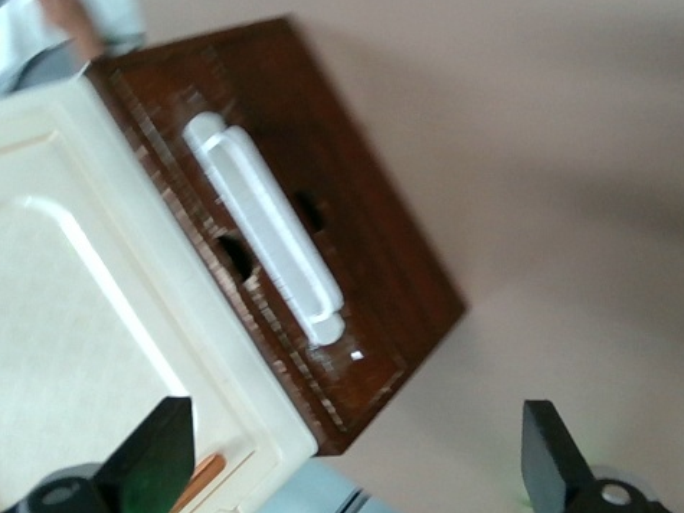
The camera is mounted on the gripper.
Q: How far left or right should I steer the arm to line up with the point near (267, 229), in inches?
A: It comes to 3.5 inches to the left.
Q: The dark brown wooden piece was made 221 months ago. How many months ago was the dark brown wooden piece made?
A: It was made 221 months ago.
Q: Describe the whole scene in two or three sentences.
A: A dark brown wooden piece with decorative edging and two dark openings sits tilted in view, with a long, pale, shiny object lying across it. To its left is a large cream-coloured panel with a raised border, and a plain beige surface fills the right side. Two black gripper fingers reach in from the bottom of the slightly blurry picture.
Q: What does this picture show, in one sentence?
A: It shows a blurry view past two black gripper fingers of a dark brown wooden piece with a long, pale, shiny object on it, beside a cream-coloured panel.
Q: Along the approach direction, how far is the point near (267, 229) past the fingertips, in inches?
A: Around 11.0 inches to go.
